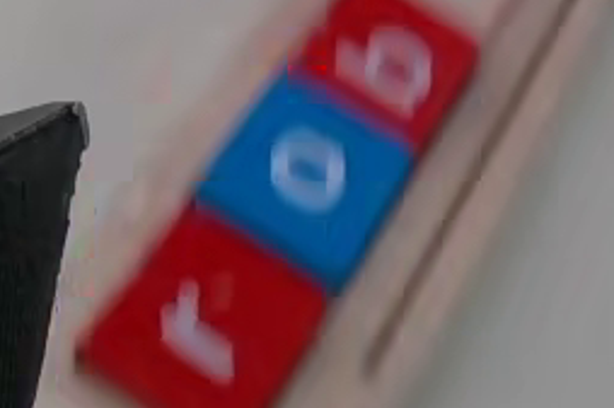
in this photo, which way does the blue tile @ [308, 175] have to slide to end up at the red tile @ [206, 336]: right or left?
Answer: left
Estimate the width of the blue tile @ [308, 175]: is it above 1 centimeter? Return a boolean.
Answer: true
